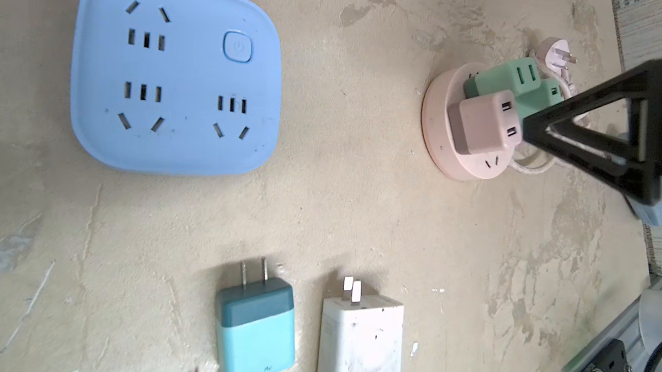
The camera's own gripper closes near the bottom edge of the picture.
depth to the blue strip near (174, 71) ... 16.2 cm
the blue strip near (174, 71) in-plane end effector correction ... left by 9.0 cm / up by 5.1 cm
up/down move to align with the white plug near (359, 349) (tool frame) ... down by 11.2 cm
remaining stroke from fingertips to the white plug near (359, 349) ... 8.0 cm
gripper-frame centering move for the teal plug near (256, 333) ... left by 5.9 cm / down by 7.7 cm
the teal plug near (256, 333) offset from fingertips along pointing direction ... 6.4 cm
